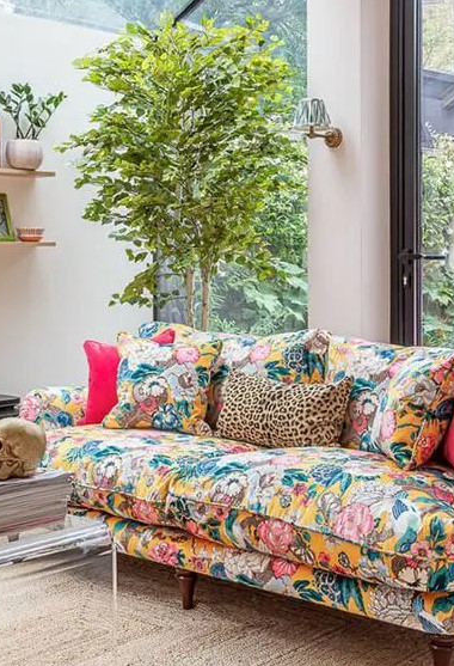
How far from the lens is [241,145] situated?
201 inches

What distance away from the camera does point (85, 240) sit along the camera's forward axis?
586 cm

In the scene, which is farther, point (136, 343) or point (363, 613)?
point (136, 343)

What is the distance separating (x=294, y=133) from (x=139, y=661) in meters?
2.99

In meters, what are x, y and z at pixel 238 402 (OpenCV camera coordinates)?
(0.04, 0.26, 4.02)

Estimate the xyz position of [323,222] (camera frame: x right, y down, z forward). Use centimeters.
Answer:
(46, -53, 507)

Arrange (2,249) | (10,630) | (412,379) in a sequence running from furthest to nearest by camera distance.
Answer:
(2,249)
(412,379)
(10,630)

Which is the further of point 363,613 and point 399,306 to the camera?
point 399,306

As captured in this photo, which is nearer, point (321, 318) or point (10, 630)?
point (10, 630)

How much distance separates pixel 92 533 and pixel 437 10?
10.0 ft

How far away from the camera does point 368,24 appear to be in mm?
4859

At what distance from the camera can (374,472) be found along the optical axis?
324 cm

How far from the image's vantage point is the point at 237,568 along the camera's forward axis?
3.36 m

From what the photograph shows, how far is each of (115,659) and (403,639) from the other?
0.93 meters

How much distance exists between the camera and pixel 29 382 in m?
5.63

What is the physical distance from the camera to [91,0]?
5.86m

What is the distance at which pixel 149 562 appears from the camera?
4.05 metres

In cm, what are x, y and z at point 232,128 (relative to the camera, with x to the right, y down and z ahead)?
(3, -98, 506)

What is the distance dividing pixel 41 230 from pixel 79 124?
0.71 m

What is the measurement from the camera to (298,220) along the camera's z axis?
215 inches

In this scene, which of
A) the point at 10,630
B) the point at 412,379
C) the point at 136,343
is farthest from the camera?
the point at 136,343

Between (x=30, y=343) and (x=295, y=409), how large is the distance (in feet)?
7.29

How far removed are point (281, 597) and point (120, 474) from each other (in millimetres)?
694
